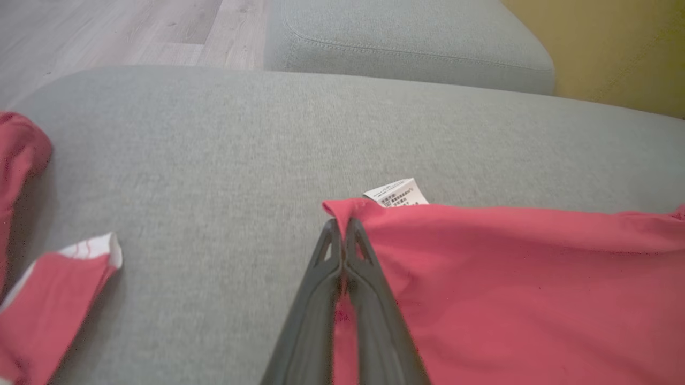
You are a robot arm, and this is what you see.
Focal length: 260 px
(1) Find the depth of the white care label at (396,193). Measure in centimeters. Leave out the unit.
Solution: 17.6
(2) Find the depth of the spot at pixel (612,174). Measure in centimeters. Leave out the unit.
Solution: 23.3
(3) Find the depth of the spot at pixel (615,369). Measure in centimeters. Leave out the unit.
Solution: 13.1
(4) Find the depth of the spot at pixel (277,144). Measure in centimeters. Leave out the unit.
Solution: 20.1
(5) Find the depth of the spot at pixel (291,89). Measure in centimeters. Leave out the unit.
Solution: 25.1
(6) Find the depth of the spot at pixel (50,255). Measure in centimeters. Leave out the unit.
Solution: 11.5
